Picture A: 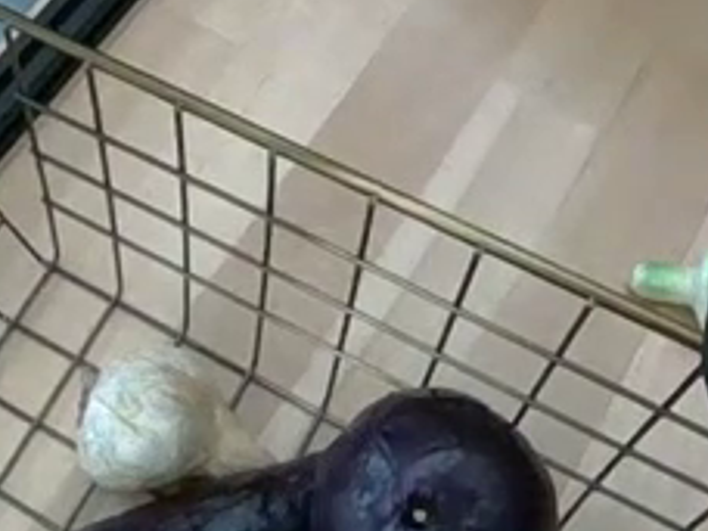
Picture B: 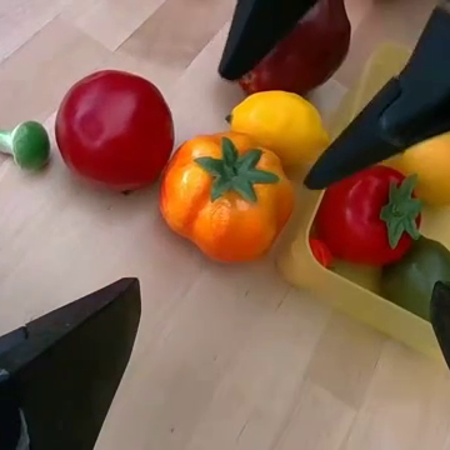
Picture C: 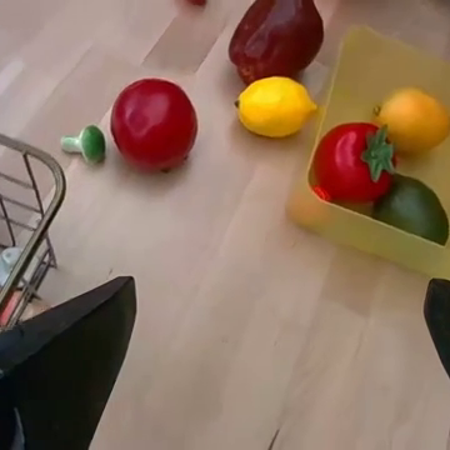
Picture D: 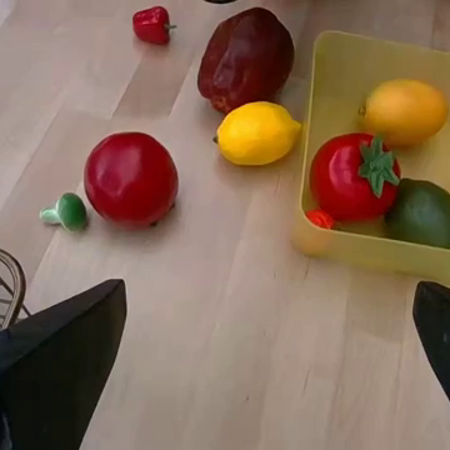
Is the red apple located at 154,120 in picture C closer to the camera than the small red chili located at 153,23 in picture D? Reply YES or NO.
YES.

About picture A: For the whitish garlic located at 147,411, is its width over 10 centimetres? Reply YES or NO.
NO.

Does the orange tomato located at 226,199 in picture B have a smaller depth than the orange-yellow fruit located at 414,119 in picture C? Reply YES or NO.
YES.

